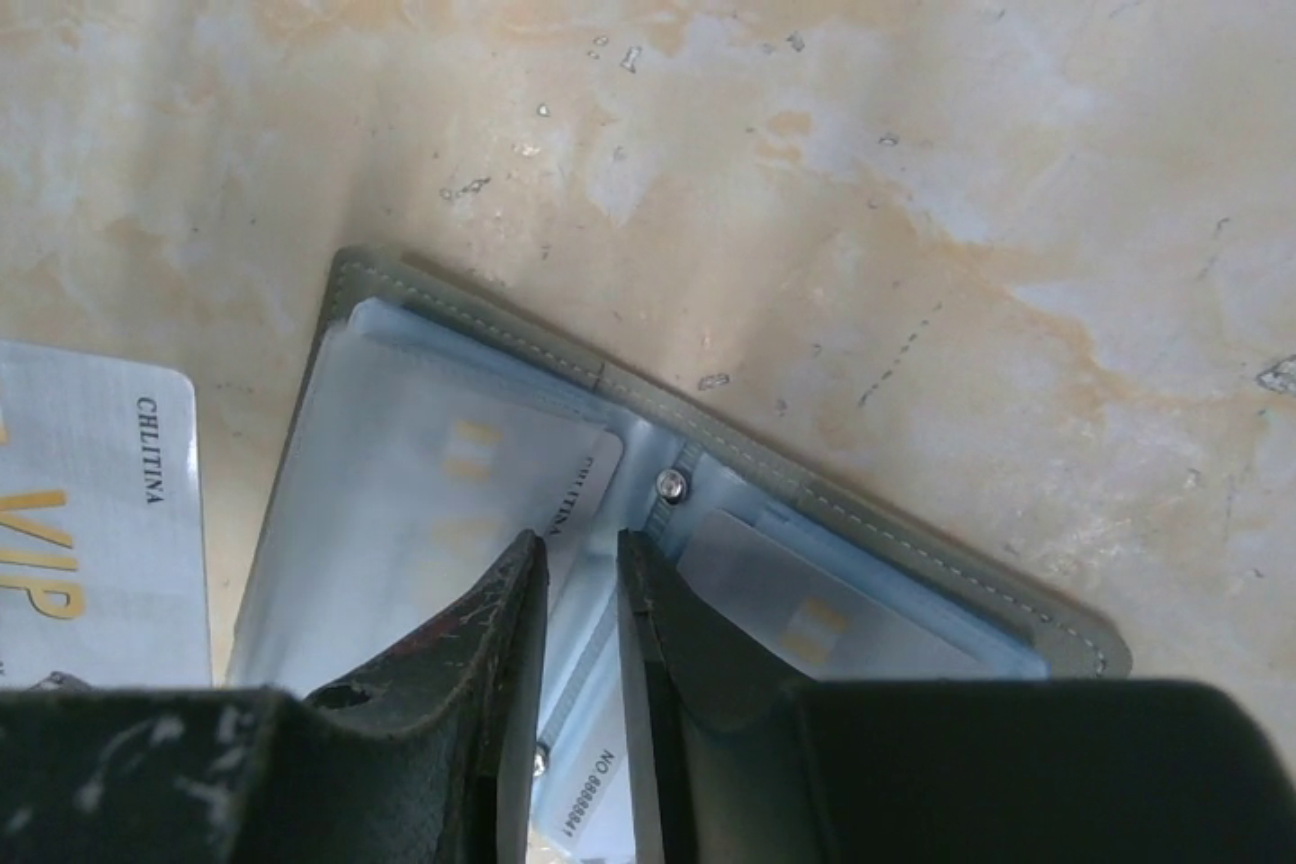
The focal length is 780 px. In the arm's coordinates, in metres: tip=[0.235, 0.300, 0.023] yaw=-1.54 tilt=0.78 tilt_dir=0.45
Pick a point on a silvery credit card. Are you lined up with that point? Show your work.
Silvery credit card: pixel (18, 445)
Spot straight below the gripper: (601, 532)
Offset right in the picture ≈ -0.051 m
Offset up in the picture ≈ 0.027 m
Picture right, in the arm's axes = (cos(yaw), sin(yaw)) = (cos(-1.54), sin(-1.54)) = (0.031, -1.000)
Picture up, in the arm's axes = (-sin(yaw), cos(yaw)) = (1.000, 0.031)
Move = offset right × picture right + offset up × picture up = -0.051 × (0.031, -1.000) + 0.027 × (1.000, 0.031) = (0.025, 0.052) m
New position = tip + move = (0.235, 0.300) + (0.025, 0.052) = (0.260, 0.352) m
Length of the move = √(0.025² + 0.052²) = 0.058 m
Lined up (within 0.02 m)? 0.058 ≥ 0.02, so no
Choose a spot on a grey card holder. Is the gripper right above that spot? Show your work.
Grey card holder: pixel (479, 432)
Spot straight below the gripper: (601, 532)
Offset right in the picture ≈ -0.024 m
Offset up in the picture ≈ 0.019 m
Picture right, in the arm's axes = (cos(yaw), sin(yaw)) = (cos(-1.54), sin(-1.54)) = (0.031, -1.000)
Picture up, in the arm's axes = (-sin(yaw), cos(yaw)) = (1.000, 0.031)
Move = offset right × picture right + offset up × picture up = -0.024 × (0.031, -1.000) + 0.019 × (1.000, 0.031) = (0.018, 0.025) m
New position = tip + move = (0.235, 0.300) + (0.018, 0.025) = (0.253, 0.325) m
Length of the move = √(0.018² + 0.025²) = 0.031 m
Lined up (within 0.02 m)? 0.031 ≥ 0.02, so no
